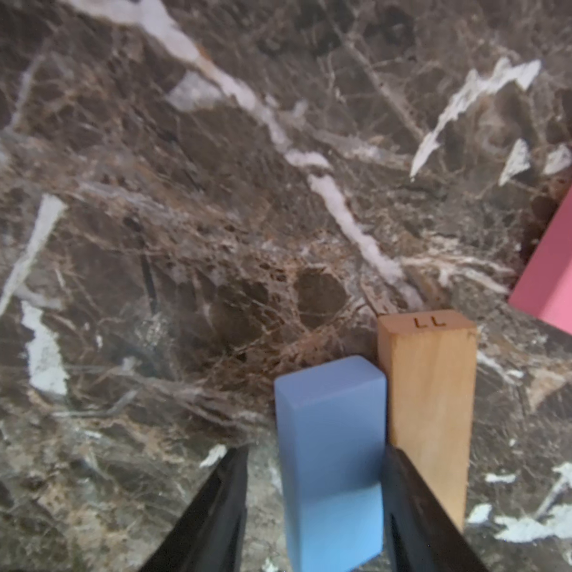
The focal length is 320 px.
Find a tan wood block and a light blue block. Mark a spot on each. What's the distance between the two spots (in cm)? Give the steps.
Tan wood block: at (427, 342), depth ≈ 8.6 cm
Light blue block: at (332, 398), depth ≈ 8.3 cm
Difference across the image ≈ 2.9 cm
Depth difference = 8.6 - 8.3 = 0.3 cm
Distance = √(difference across the image² + depth difference²) = √(2.9² + 0.3²) = 2.9 cm
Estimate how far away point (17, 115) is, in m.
0.08
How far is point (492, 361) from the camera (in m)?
0.11
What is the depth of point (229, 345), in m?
0.10
